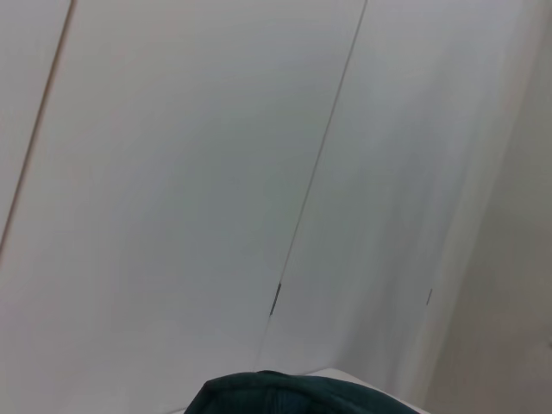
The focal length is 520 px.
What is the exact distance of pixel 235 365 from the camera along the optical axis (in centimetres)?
61.3

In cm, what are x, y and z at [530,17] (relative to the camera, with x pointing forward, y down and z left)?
(130.9, -47.5, -64.1)

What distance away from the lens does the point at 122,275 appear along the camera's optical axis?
431 mm

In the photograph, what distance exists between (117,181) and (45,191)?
59mm

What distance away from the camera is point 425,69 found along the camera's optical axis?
0.839 metres

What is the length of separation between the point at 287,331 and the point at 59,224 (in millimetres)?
398

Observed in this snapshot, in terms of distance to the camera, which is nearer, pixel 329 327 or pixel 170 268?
pixel 170 268

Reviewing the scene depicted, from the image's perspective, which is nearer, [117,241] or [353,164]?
[117,241]

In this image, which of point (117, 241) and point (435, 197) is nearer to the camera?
point (117, 241)

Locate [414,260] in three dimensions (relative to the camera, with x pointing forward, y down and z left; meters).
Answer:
(1.068, 0.105, -0.292)

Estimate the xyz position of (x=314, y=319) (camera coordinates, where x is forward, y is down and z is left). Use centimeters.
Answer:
(75.3, 15.8, -6.3)

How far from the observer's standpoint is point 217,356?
577mm

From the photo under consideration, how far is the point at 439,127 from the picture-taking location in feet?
3.175

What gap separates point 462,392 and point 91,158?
1.419m

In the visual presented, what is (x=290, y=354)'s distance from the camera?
2.359 ft

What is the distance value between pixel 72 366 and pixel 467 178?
104.3 centimetres

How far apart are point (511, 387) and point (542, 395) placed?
0.079 m

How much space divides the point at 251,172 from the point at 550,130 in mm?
1263

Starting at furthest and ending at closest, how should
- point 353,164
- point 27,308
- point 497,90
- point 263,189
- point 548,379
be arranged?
point 548,379, point 497,90, point 353,164, point 263,189, point 27,308

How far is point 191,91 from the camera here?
1.439 ft

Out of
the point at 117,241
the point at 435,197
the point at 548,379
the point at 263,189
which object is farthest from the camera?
the point at 548,379

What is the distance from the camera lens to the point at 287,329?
695 millimetres

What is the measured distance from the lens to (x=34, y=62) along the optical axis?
32.5cm
